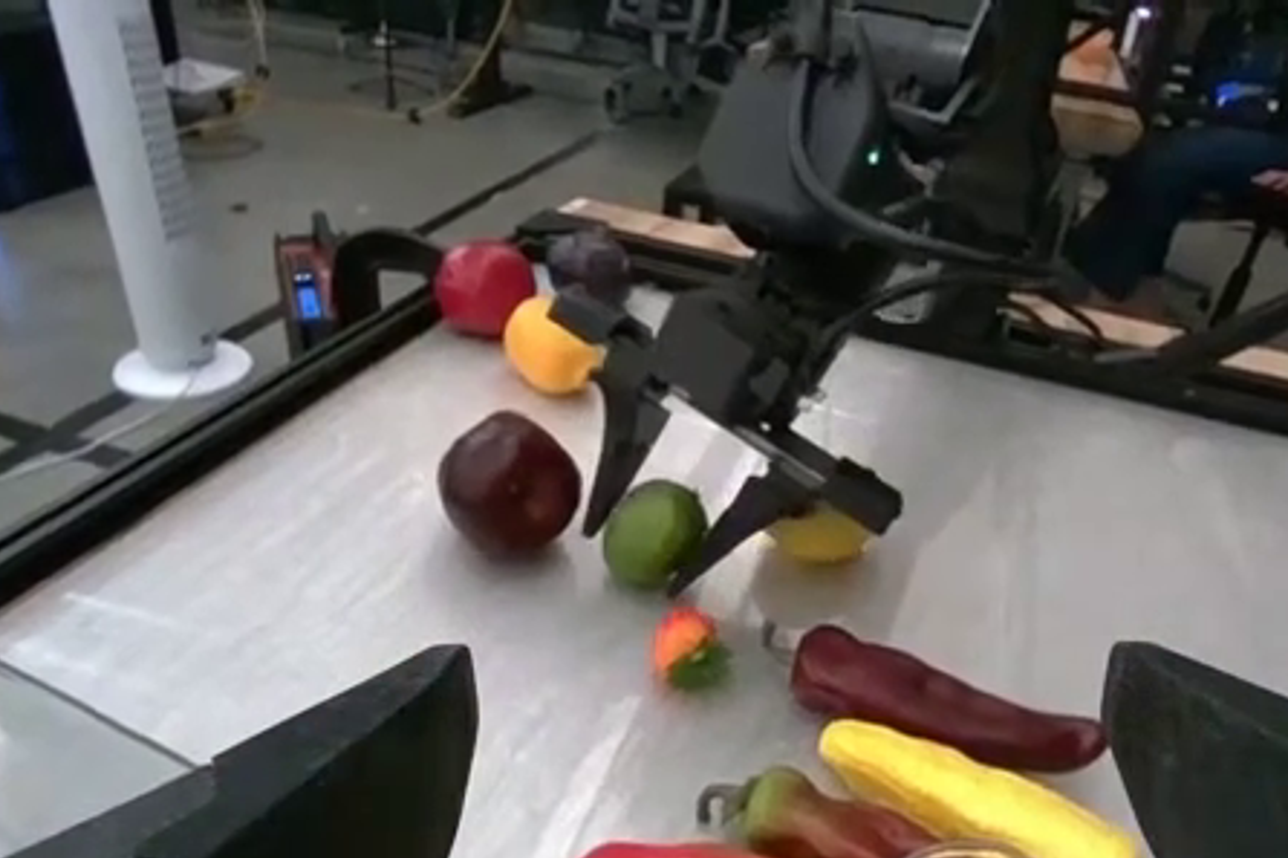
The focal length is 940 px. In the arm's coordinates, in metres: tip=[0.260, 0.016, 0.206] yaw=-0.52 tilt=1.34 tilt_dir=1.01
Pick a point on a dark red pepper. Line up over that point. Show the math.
Dark red pepper: at (847, 839)
Going straight down, the gripper lands: below the image
Gap right in the image ≈ 0.064 m
Gap up in the image ≈ 0.125 m
Image right, in the arm's axes = (cos(yaw), sin(yaw)) = (cos(-0.52), sin(-0.52)) = (0.868, -0.497)
Image up, in the arm's axes = (-sin(yaw), cos(yaw)) = (0.497, 0.868)
Move = gap right × image right + gap up × image up = 0.064 × (0.868, -0.497) + 0.125 × (0.497, 0.868) = (0.118, 0.077) m
Target = tip + move = (0.260, 0.016) + (0.118, 0.077) = (0.378, 0.093) m
Distance to move = √(0.118² + 0.077²) = 0.141 m
Lined up before moving (within 0.02 m)? 0.141 ≥ 0.02, so no
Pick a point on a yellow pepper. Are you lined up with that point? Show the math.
Yellow pepper: at (974, 804)
Going straight down, the gripper lands: below the image
Gap right in the image ≈ 0.113 m
Gap up in the image ≈ 0.144 m
Image right, in the arm's axes = (cos(yaw), sin(yaw)) = (cos(-0.52), sin(-0.52)) = (0.868, -0.497)
Image up, in the arm's axes = (-sin(yaw), cos(yaw)) = (0.497, 0.868)
Move = gap right × image right + gap up × image up = 0.113 × (0.868, -0.497) + 0.144 × (0.497, 0.868) = (0.170, 0.069) m
Target = tip + move = (0.260, 0.016) + (0.170, 0.069) = (0.430, 0.085) m
Distance to move = √(0.170² + 0.069²) = 0.183 m
Lined up (within 0.02 m)? 0.183 ≥ 0.02, so no
